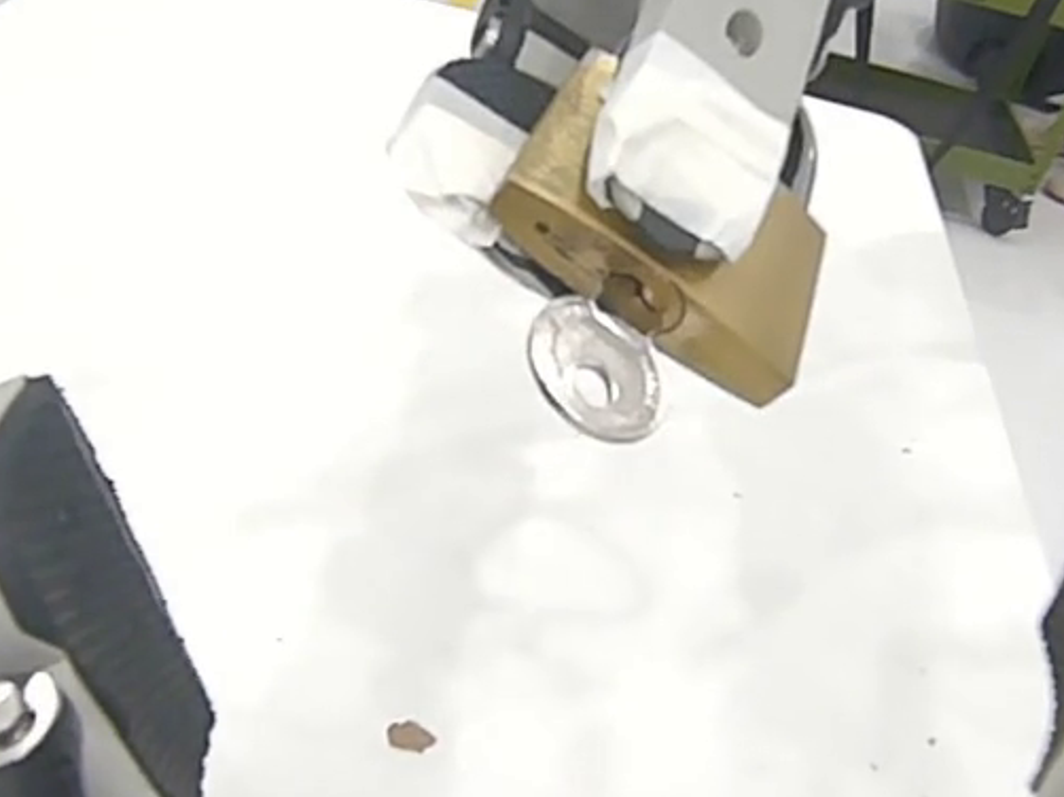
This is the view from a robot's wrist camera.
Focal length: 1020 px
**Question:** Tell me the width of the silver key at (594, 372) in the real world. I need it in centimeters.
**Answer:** ~1.8 centimeters

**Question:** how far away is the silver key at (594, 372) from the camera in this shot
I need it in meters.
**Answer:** ~0.119 meters

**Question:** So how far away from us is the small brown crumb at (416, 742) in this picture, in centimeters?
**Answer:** ~30.6 centimeters

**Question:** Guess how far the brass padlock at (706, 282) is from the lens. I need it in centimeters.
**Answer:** ~12.6 centimeters

